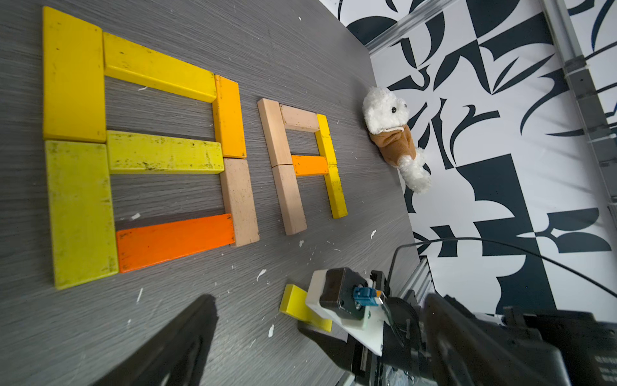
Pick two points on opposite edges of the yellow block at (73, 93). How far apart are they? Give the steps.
Real span ≈ 9.0 cm
Opposite edges: (73, 17), (74, 140)
Span in the image = √((74 - 73)² + (140 - 17)²) = 123 px
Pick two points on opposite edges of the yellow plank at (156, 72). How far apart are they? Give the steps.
Real span ≈ 3.2 cm
Opposite edges: (152, 87), (163, 54)
Span in the image = √((163 - 152)² + (87 - 54)²) = 35 px
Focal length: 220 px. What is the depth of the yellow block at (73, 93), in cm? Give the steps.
Distance = focal length × real span / span in the image = 220 × 9.0 / 123 = 16.1 cm
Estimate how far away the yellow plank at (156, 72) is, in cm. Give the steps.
Distance = focal length × real span / span in the image = 220 × 3.2 / 35 = 20.1 cm
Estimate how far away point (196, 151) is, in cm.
21.0
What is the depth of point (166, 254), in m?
0.174
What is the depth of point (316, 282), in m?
0.197
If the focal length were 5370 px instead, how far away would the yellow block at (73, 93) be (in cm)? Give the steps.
Distance = focal length × real span / span in the image = 5370 × 9.0 / 123 = 392.9 cm
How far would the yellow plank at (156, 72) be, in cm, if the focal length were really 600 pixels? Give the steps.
Distance = focal length × real span / span in the image = 600 × 3.2 / 35 = 54.9 cm
